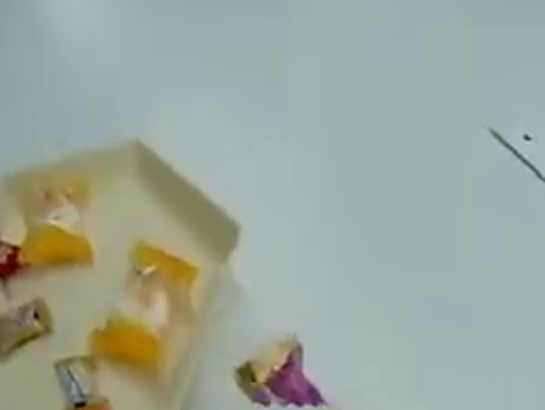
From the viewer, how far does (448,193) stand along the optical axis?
12.83 inches

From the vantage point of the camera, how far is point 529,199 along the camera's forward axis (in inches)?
12.81

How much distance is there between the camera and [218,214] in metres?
0.269

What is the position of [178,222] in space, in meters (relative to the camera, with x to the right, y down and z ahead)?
(-0.062, 0.011, 0.293)

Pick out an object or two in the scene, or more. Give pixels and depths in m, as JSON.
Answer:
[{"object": "desk", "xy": [474, 49], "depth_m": 0.483}]

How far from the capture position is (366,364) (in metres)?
0.238

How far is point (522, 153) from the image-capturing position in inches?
14.25

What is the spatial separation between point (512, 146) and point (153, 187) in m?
0.309

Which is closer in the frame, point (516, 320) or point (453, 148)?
point (516, 320)

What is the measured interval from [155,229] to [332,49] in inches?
11.18

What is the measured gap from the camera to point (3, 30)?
1.806ft

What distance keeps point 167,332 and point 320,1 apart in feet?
1.571

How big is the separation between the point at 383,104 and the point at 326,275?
194mm

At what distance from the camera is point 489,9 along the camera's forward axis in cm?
58.2

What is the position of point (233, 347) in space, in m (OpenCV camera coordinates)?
(-0.023, 0.081, 0.245)

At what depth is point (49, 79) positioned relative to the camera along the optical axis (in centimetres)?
43.9

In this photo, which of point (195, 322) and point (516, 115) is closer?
point (195, 322)
